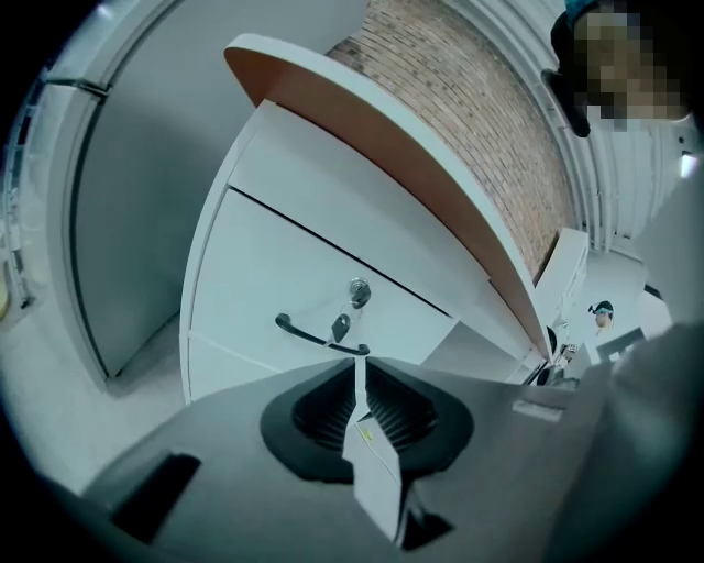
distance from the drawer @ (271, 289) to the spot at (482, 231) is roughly 19.7 centimeters
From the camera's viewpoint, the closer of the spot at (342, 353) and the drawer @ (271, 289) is the drawer @ (271, 289).
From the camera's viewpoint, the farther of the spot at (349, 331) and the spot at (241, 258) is the spot at (349, 331).
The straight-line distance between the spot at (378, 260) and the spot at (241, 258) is 13.0 centimeters.
